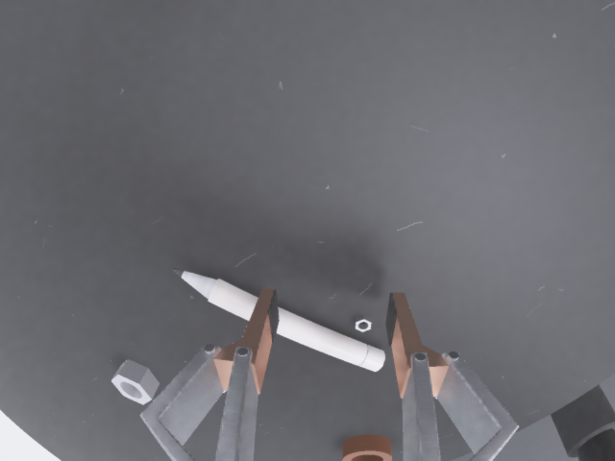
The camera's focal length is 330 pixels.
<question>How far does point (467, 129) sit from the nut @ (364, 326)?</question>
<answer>I'd say 135 mm.</answer>
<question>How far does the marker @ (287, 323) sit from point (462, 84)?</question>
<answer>I'd say 166 mm.</answer>
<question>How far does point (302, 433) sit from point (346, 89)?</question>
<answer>I'd say 299 mm.</answer>
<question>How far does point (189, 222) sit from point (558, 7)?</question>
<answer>I'd say 243 mm.</answer>
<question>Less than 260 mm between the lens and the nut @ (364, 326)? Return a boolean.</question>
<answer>True</answer>
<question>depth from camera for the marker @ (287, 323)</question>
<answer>The camera is 196 mm from the marker @ (287, 323).</answer>
